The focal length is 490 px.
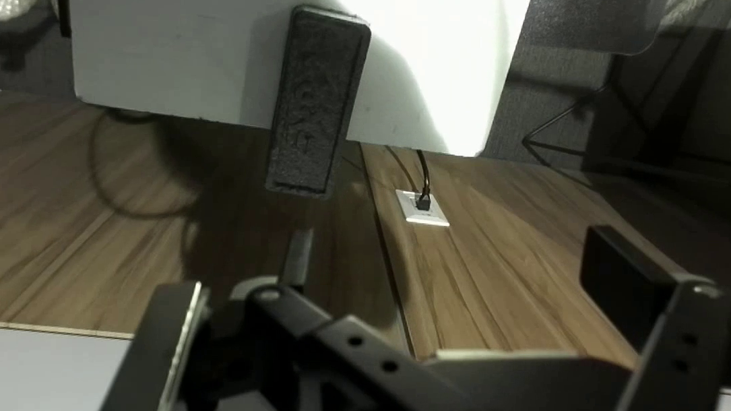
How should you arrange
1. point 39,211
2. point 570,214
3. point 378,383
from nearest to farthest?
point 378,383 < point 39,211 < point 570,214

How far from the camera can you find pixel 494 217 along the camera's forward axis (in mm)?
1054

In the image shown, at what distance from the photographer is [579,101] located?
4.763 feet

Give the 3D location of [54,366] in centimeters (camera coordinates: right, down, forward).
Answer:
(-30.1, 15.6, 48.1)

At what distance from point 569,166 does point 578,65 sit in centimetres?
31.0

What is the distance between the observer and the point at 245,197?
3.030 ft

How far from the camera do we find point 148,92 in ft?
1.134

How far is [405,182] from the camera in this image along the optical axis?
3.862ft

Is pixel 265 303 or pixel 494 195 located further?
pixel 494 195

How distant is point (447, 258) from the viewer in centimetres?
83.8

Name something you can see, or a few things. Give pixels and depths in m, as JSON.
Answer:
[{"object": "plugged wall outlet", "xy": [422, 207], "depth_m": 1.028}]

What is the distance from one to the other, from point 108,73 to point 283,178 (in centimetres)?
13.9

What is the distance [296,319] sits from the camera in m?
0.104

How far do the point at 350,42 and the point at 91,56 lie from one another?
0.177m

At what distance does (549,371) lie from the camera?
0.093 m

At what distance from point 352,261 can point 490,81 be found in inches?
18.50

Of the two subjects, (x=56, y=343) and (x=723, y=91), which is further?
(x=723, y=91)

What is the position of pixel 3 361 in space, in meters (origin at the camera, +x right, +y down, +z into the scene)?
(-0.346, 0.149, 0.474)
